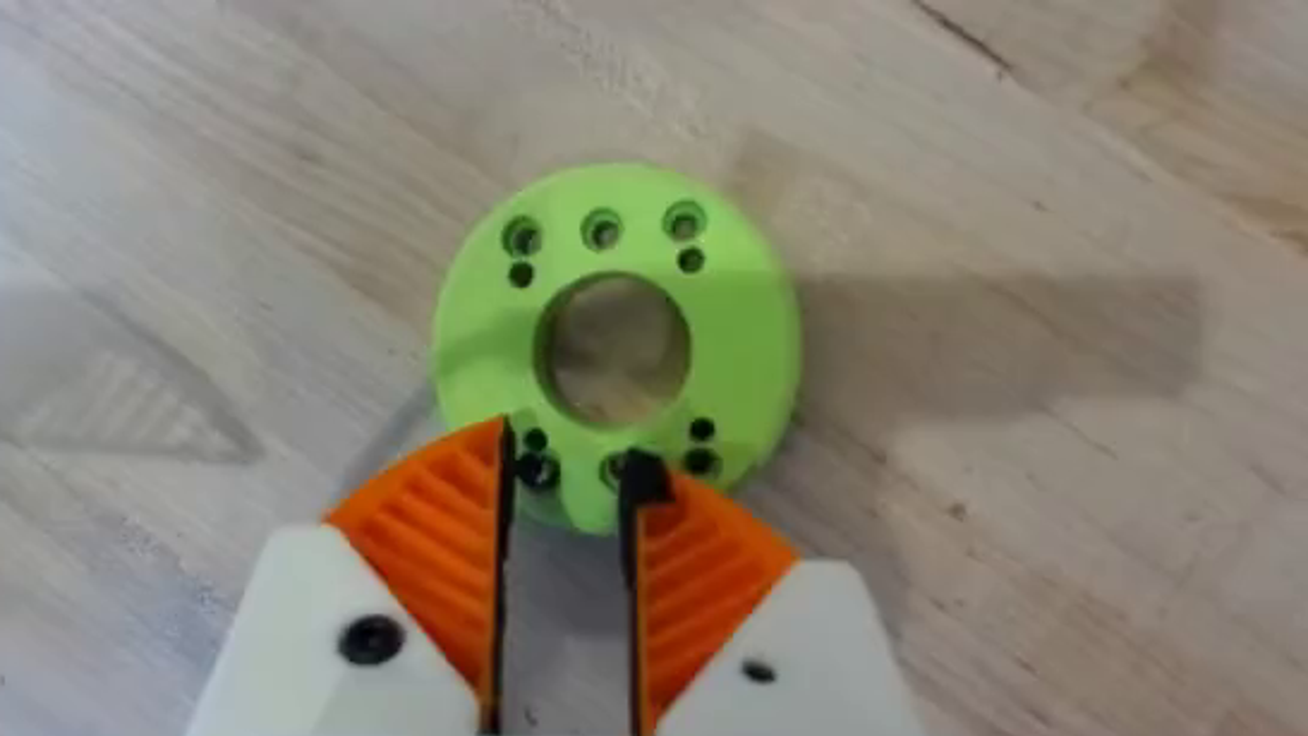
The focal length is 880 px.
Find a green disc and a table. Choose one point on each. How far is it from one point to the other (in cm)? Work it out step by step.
Green disc: pixel (473, 336), depth ≈ 20.1 cm
Table: pixel (61, 195), depth ≈ 24.1 cm
Gap in the image plane ≈ 12.5 cm
Depth gap = 24.1 - 20.1 = 4.0 cm
Straight-line distance = sqrt(gap in the image plane^2 + depth gap^2) = sqrt(12.5^2 + 4.0^2) = 13.1 cm
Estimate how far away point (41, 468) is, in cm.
24.8
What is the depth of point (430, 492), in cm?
17.1
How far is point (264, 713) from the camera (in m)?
0.124
